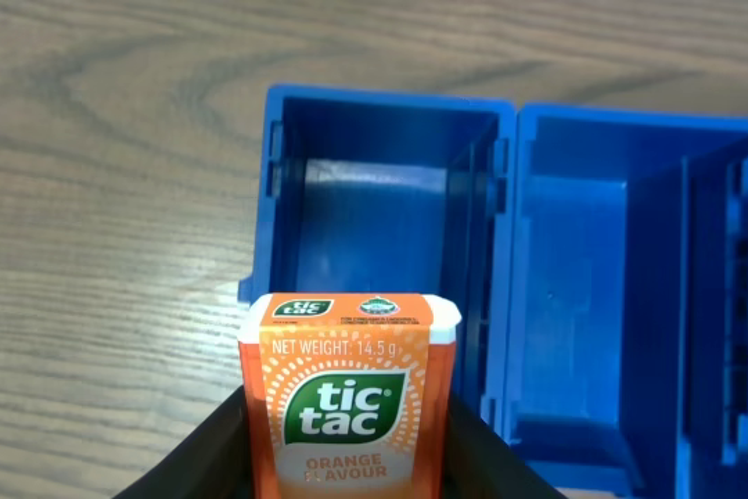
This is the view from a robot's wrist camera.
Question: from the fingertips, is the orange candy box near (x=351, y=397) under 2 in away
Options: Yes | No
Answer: Yes

